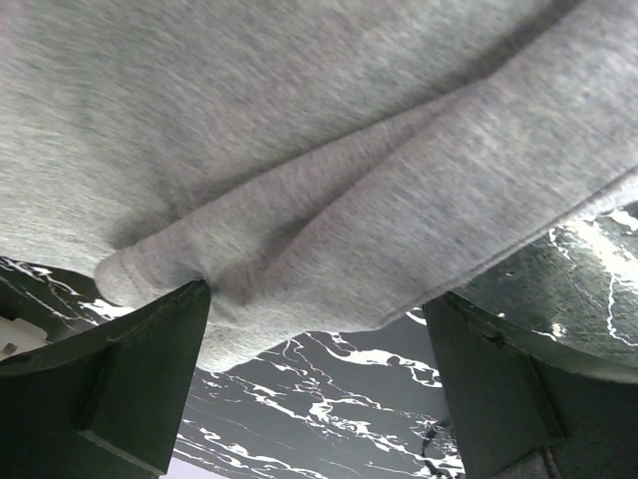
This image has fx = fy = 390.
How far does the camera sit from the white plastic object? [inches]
approximately 9.0 inches

